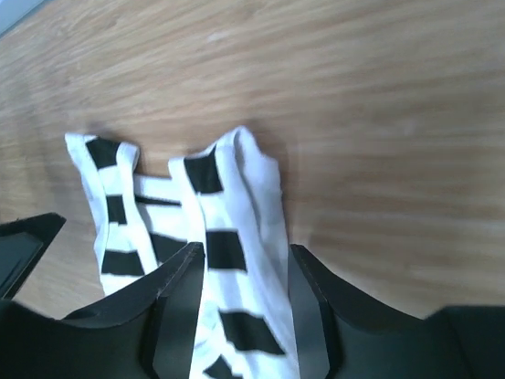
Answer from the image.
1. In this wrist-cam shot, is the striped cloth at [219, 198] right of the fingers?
No
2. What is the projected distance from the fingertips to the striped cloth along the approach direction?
23mm
